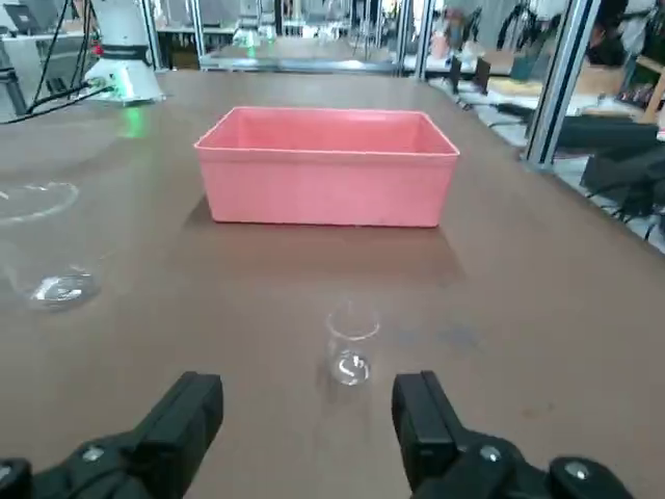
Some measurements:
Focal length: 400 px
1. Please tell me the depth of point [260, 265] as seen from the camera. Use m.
0.444
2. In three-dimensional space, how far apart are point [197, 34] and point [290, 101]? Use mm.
1544
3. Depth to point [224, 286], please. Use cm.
40.8
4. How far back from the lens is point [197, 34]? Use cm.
236.2
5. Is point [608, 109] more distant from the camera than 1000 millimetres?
Yep
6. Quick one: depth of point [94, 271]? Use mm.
422
